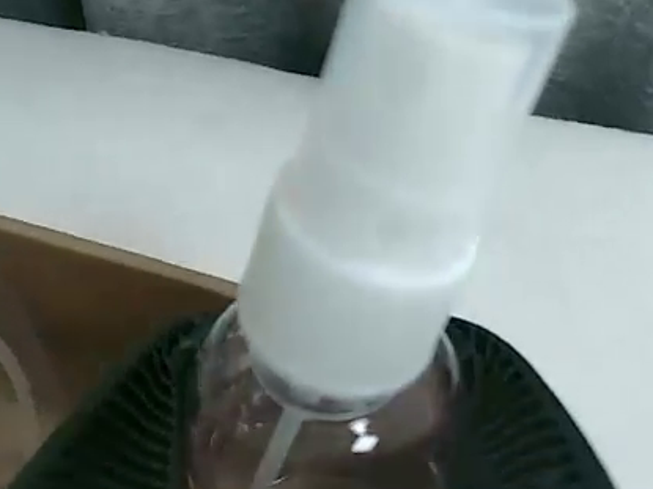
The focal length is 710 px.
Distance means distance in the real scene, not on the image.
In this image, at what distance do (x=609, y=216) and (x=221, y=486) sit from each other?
7.25 inches

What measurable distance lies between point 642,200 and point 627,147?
26 millimetres

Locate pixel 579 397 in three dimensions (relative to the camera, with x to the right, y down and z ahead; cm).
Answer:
(7.2, 4.4, 20.2)

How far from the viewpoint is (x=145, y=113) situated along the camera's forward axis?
10.77 inches

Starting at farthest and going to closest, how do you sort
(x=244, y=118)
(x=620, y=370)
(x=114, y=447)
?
(x=244, y=118) > (x=620, y=370) > (x=114, y=447)

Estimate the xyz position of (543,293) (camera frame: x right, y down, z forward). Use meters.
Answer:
(0.069, 0.015, 0.224)

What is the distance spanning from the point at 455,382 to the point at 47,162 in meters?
0.198

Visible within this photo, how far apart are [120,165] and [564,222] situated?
158 mm

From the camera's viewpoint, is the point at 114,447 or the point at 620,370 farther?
the point at 620,370

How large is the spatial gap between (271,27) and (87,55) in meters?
0.081

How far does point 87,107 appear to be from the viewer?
276 mm

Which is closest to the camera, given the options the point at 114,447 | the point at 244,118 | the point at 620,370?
the point at 114,447

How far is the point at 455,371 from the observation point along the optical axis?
111 mm

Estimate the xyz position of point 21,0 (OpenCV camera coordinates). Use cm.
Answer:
(-13.3, -10.7, 31.3)

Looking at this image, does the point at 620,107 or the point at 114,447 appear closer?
the point at 114,447

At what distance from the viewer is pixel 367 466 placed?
0.349 ft

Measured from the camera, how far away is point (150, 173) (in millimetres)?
255

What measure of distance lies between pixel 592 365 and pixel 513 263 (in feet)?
0.134

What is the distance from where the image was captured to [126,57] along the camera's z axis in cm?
29.4

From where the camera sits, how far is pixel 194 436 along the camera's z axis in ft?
0.348

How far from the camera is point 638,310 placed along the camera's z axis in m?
0.220

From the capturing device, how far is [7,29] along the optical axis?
0.304 m
